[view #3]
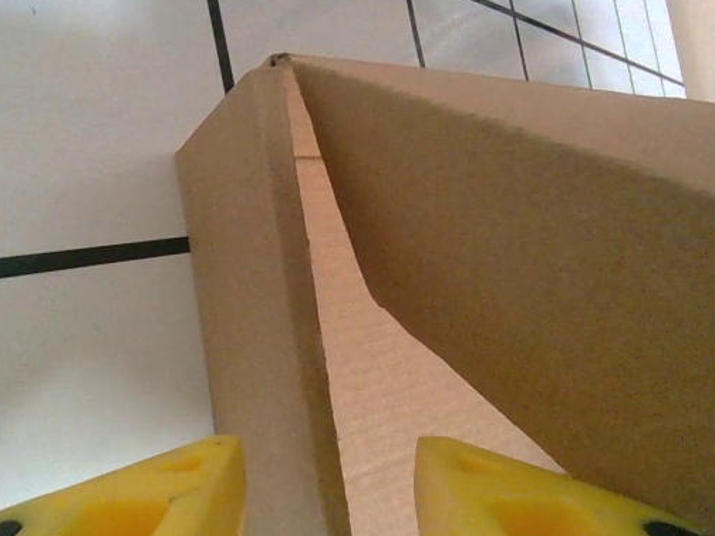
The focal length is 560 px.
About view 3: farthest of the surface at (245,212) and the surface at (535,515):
the surface at (245,212)
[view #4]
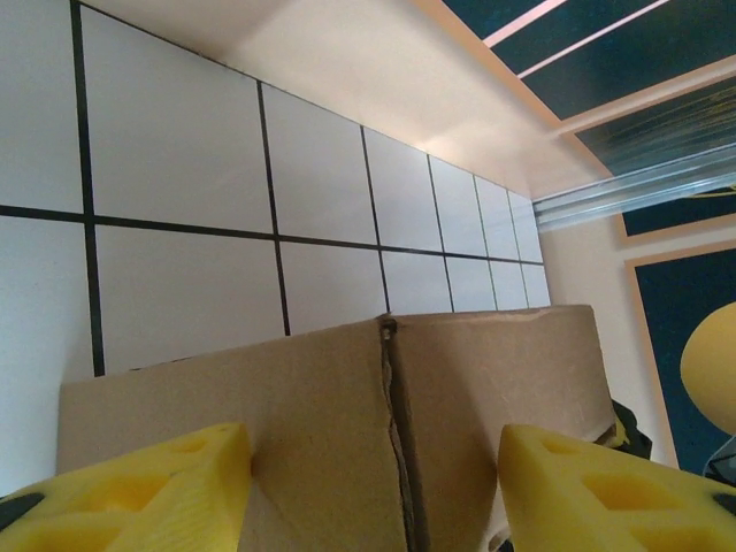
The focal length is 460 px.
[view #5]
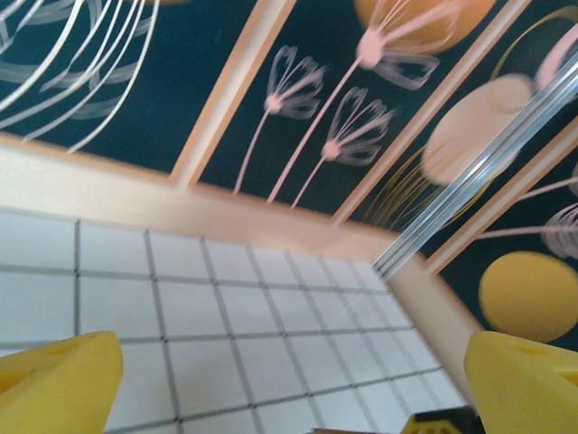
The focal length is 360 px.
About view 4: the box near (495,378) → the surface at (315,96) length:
25.3 cm
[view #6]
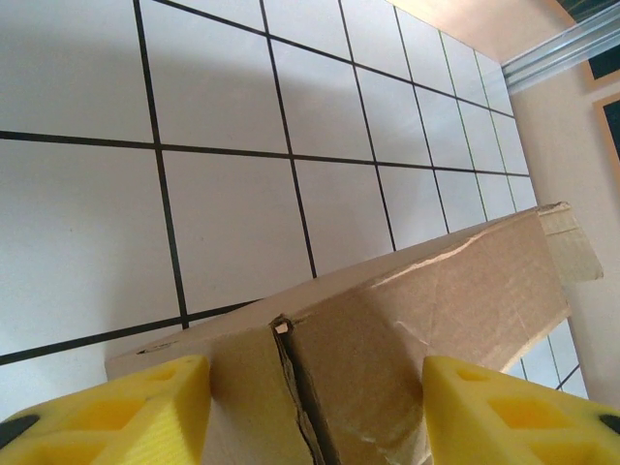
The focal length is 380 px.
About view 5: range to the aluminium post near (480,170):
81.1 cm
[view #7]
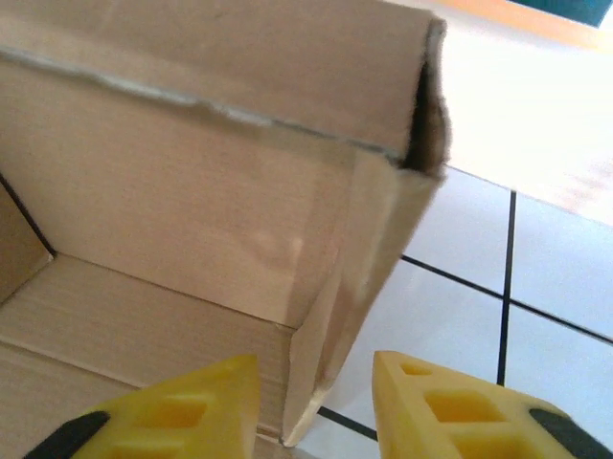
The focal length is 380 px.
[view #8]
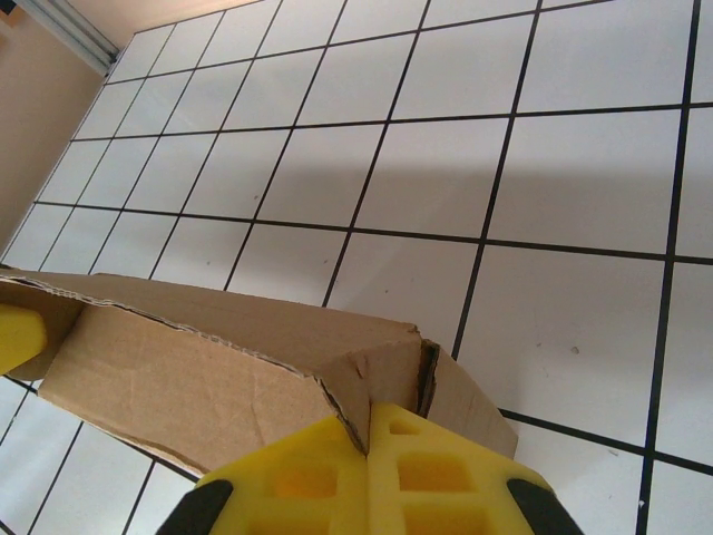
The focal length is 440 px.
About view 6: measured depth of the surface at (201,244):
22.7 cm
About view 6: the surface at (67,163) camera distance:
18.9 cm
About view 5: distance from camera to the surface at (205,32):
41.5 cm
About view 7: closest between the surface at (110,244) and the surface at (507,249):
the surface at (110,244)
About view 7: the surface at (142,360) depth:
17.1 cm
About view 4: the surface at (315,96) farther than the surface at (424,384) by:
21.8 cm
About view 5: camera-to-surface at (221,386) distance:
45.2 cm
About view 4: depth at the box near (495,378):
10.4 cm
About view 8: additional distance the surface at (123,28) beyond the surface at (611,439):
46.0 cm
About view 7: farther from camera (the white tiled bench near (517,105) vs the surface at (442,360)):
the white tiled bench near (517,105)
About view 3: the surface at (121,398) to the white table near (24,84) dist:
6.8 cm
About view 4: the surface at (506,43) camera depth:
27.7 cm
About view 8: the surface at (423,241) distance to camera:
30.0 cm
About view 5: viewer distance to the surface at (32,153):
43.2 cm
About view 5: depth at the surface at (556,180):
71.4 cm
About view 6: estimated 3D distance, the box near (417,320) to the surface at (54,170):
18.3 cm
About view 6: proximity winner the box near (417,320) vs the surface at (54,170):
the box near (417,320)
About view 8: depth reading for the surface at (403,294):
29.1 cm
